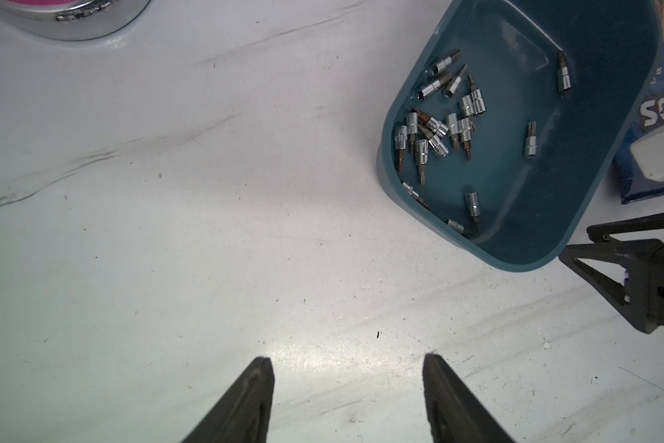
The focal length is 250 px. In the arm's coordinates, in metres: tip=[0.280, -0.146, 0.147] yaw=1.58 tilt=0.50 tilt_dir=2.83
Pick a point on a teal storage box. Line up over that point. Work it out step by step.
Teal storage box: pixel (588, 115)
Where the gripper would land: (311, 282)
Error right in the image: about 0.255 m
Error up in the image: about 0.143 m
Image right, in the arm's axes = (cos(yaw), sin(yaw)) = (cos(1.58), sin(1.58)) = (-0.009, 1.000)
Image up, in the arm's axes = (-sin(yaw), cos(yaw)) = (-1.000, -0.009)
Move = error right * image right + error up * image up = 0.255 * (-0.009, 1.000) + 0.143 * (-1.000, -0.009) = (-0.145, 0.254) m
New position = tip + move = (0.280, -0.146) + (-0.145, 0.254) = (0.135, 0.108) m
Length of the move = sqrt((-0.145)^2 + 0.254^2) = 0.292 m
Lined up to begin with (within 0.02 m)? 0.292 >= 0.02, so no
